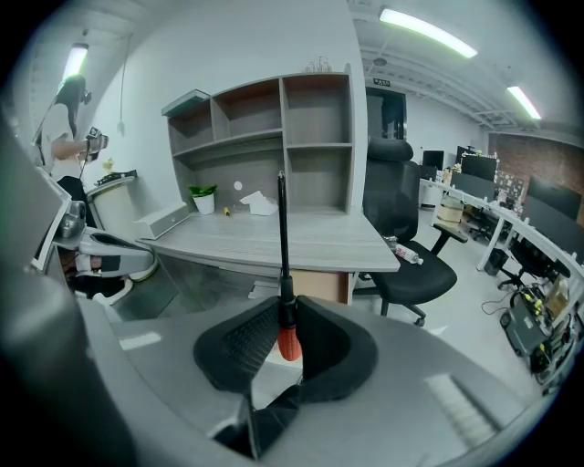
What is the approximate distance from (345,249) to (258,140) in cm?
62.4

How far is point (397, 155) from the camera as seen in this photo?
780 millimetres

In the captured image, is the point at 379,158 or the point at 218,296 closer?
the point at 379,158

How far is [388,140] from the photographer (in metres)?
0.78

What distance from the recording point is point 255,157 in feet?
2.14

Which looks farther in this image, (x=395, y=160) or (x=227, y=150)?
(x=395, y=160)

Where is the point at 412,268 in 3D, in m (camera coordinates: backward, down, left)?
(-0.625, 0.224, -0.695)

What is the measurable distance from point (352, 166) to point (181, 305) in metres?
1.25

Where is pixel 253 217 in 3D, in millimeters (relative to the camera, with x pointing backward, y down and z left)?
(-607, -54, 172)

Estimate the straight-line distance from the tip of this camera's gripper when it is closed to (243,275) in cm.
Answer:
88.5

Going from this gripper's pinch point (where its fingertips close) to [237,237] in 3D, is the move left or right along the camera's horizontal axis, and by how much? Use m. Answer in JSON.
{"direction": "left", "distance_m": 0.179}

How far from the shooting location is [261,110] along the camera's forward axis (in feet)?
1.75

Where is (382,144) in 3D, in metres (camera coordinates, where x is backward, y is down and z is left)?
(-0.780, -0.601, -0.645)

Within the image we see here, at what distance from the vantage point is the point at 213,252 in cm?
38.6

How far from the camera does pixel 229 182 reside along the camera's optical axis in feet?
2.41

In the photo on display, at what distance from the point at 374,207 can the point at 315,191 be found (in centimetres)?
50.7

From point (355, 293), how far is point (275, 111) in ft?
4.13

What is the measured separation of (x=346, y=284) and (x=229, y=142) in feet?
2.51

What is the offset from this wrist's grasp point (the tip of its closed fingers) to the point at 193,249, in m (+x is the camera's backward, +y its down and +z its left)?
(-0.296, 0.013, 0.317)

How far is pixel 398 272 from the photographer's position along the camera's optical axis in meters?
0.62

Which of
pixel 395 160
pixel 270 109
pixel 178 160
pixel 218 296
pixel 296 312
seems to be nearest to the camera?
pixel 296 312

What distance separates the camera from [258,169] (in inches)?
26.77

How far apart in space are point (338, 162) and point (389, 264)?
0.51 metres

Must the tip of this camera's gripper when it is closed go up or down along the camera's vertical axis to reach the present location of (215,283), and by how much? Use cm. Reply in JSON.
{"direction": "down", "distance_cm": 31.4}

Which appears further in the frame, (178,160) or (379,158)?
(379,158)

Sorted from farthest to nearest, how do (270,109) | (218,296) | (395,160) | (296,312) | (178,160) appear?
(218,296), (395,160), (178,160), (270,109), (296,312)

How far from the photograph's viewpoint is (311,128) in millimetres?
548
